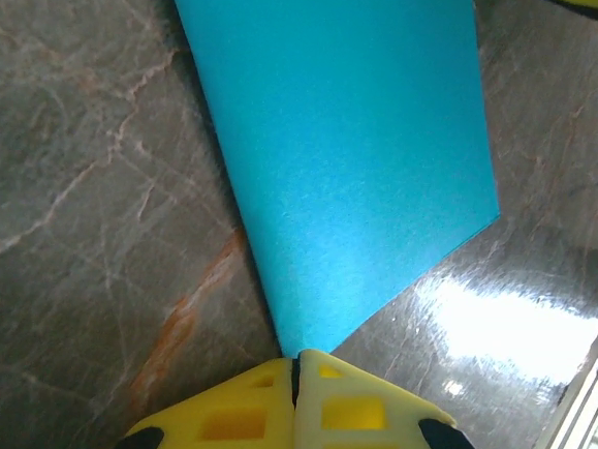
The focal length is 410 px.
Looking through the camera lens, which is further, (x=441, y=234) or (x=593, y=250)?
(x=593, y=250)

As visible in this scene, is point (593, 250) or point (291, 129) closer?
point (291, 129)

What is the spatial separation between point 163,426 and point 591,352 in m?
0.271

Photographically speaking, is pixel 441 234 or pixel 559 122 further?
pixel 559 122

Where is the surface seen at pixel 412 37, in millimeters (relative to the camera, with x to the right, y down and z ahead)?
(30, -49, 106)

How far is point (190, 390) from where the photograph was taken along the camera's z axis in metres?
0.079

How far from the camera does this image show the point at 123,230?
6.7 cm

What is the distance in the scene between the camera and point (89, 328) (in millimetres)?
66

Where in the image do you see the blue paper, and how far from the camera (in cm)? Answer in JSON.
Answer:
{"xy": [344, 152], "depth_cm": 9.6}

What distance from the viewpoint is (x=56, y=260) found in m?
0.062

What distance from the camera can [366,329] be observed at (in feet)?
0.360

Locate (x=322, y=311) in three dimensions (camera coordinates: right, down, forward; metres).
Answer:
(0.006, 0.021, 0.098)

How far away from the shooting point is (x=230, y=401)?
0.072m

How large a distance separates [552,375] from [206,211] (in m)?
0.212

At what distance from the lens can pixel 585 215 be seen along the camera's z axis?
20.5 centimetres

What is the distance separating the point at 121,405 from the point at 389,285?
0.237 feet

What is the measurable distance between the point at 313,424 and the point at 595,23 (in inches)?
8.32

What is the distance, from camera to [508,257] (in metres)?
0.157
